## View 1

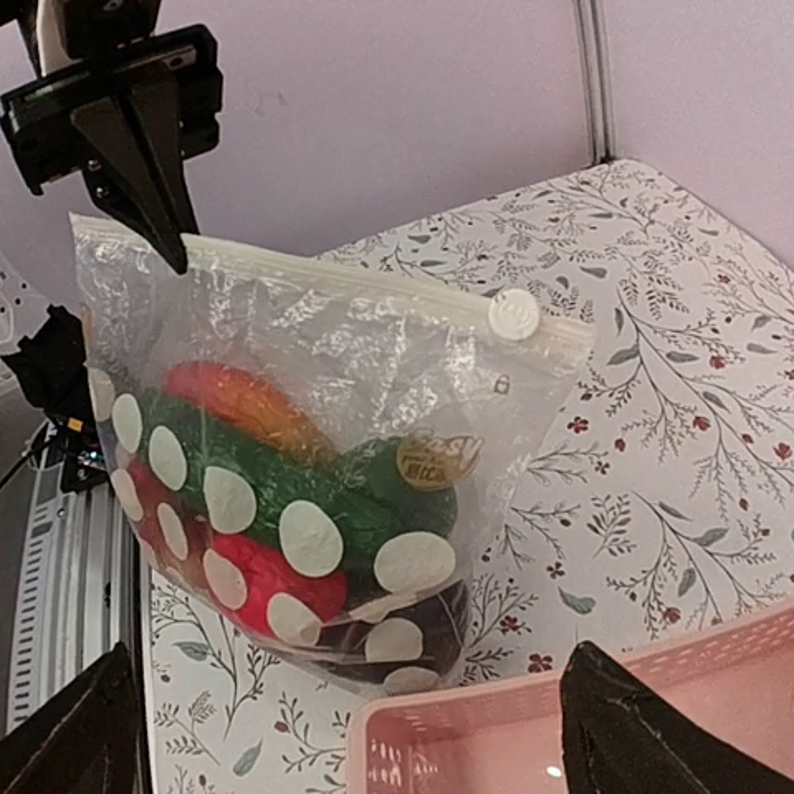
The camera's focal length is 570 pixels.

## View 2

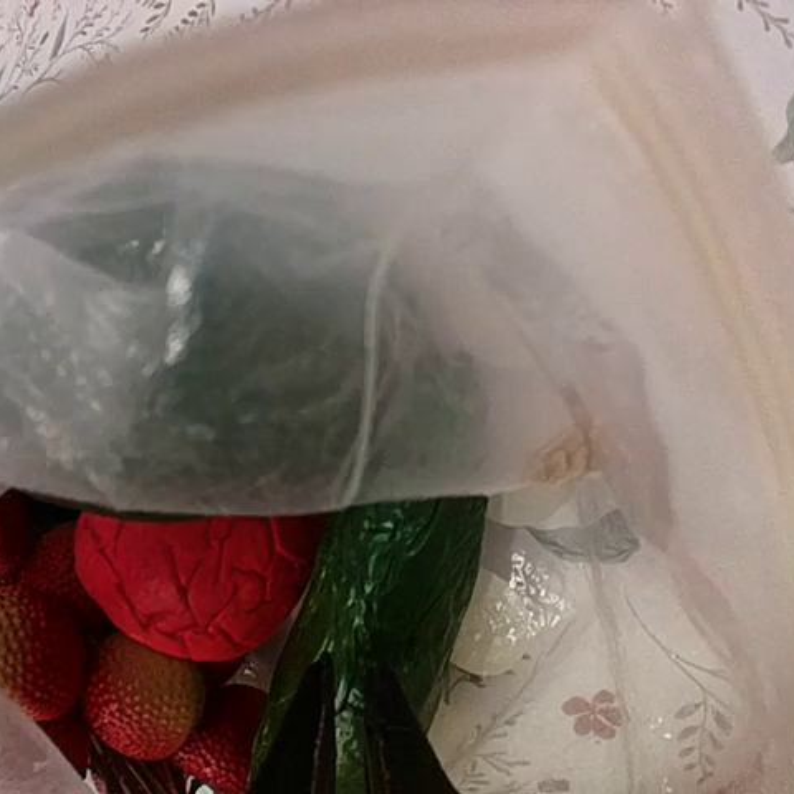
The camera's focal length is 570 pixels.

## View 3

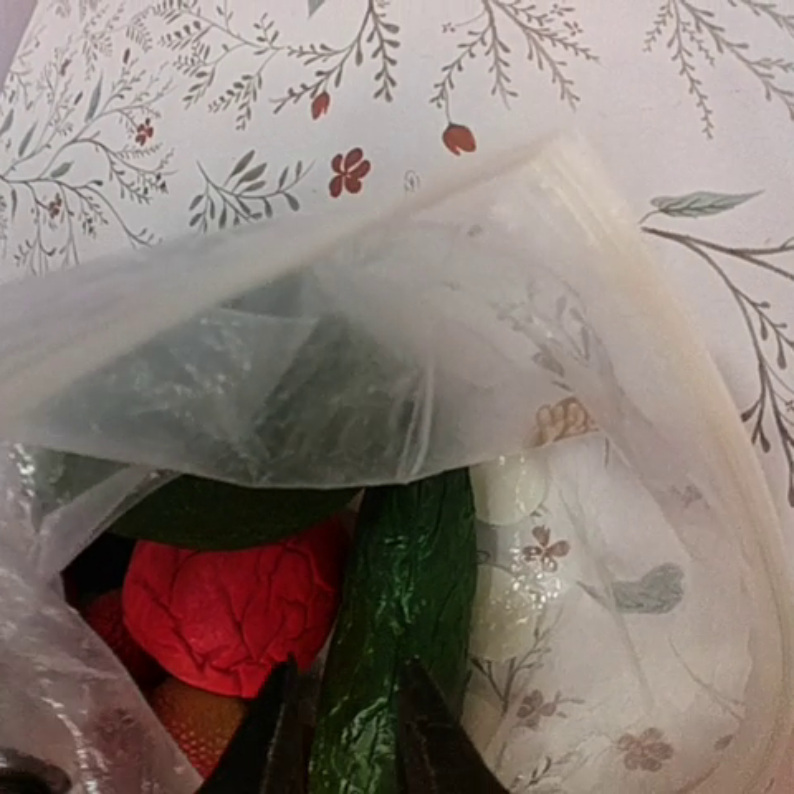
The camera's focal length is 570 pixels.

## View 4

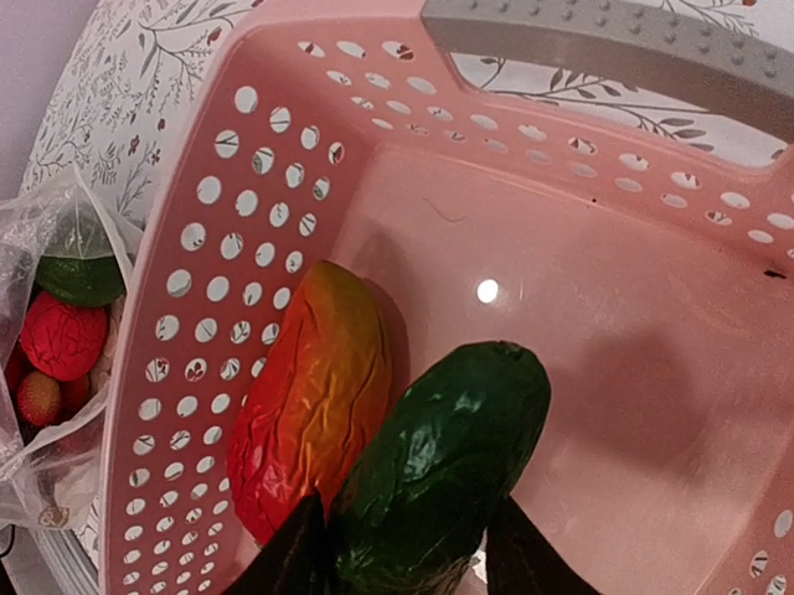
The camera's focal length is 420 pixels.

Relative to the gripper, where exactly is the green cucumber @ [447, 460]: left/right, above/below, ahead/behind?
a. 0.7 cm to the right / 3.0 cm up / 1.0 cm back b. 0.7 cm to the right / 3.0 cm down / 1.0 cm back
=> a. 0.7 cm to the right / 3.0 cm up / 1.0 cm back
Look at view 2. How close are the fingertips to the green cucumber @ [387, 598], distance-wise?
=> 2.1 cm
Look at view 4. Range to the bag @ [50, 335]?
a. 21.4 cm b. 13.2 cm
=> a. 21.4 cm
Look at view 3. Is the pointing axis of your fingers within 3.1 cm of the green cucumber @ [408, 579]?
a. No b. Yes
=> b. Yes
